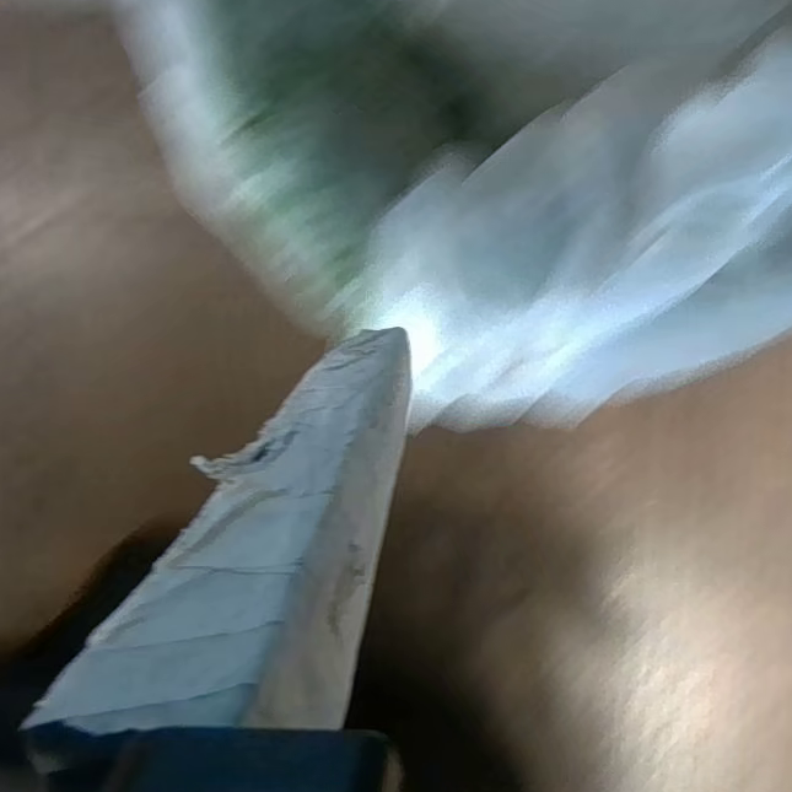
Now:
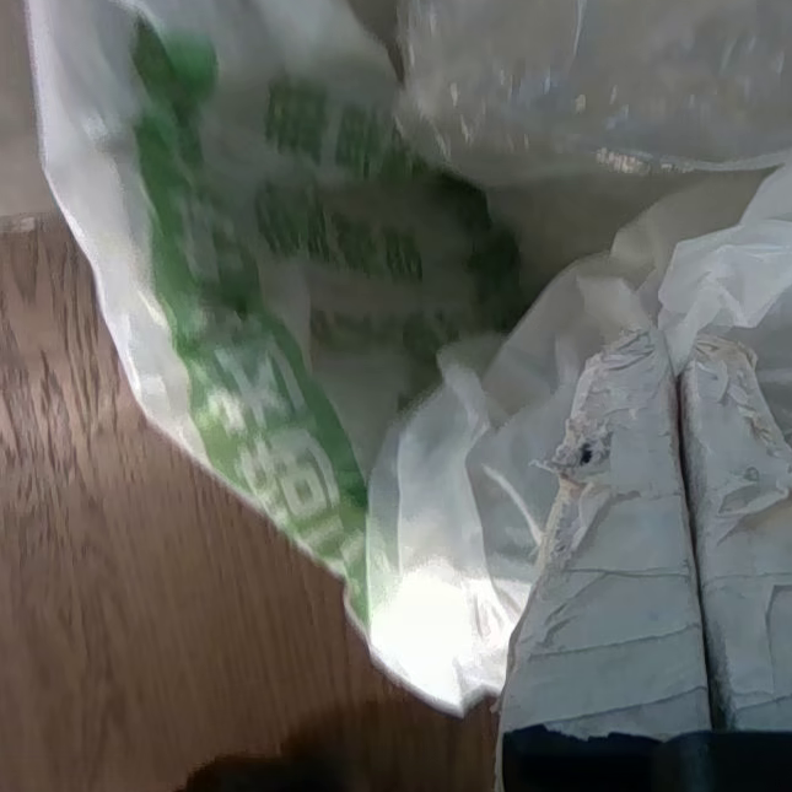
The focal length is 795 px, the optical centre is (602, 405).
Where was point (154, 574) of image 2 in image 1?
[103, 367]
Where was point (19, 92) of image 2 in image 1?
out of view
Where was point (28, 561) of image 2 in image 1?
out of view
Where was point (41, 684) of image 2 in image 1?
out of view
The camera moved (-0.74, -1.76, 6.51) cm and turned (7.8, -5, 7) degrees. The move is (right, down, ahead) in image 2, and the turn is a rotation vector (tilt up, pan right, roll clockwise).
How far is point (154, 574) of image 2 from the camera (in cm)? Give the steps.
In image 1: (103, 367)
Lens distortion: small
Corrected for the turn = (103, 367) rotated by (-7.8, 5, -7) degrees = (197, 529)
Shift in y = 529 - 574 = -45 px
Pixels from centre = 529 - 405 = 124 px
Depth = (focal length · move down - pixels from centre · move ahead) / shift = (795 · (-1.76) - 124 · 6.51) / (-45) = (-1399.2 - 807.24) / (-45) = -2206.44 / (-45) = 49.0 cm
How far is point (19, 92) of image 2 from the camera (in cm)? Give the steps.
In image 1: out of view, so can't triangulate
Estimated depth ≈ 43.9 cm
